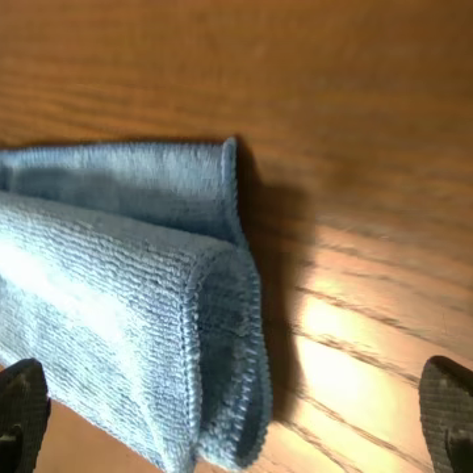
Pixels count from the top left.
The camera sees the blue cloth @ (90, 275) at a depth of 14 centimetres.
In the photo, the blue cloth is found to the left of the gripper.
